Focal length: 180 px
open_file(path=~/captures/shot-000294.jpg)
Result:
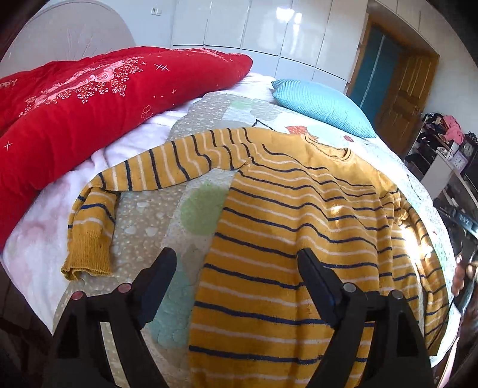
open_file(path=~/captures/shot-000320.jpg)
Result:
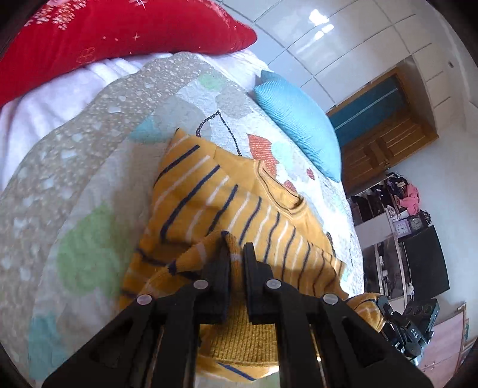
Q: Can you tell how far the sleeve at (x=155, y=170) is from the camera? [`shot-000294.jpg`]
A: approximately 0.243 m
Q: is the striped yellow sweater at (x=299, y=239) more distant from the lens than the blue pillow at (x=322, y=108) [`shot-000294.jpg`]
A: no
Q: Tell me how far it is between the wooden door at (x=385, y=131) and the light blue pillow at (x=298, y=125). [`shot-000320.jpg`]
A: approximately 2.964 m
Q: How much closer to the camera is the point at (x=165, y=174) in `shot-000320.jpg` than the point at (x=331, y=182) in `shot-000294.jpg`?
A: 0.106 m
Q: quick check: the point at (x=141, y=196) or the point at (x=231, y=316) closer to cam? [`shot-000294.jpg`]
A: the point at (x=231, y=316)
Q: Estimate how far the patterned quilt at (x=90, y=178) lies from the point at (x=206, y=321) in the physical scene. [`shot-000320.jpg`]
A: approximately 0.175 m
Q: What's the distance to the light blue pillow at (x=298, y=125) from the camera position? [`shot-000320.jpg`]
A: approximately 0.480 m
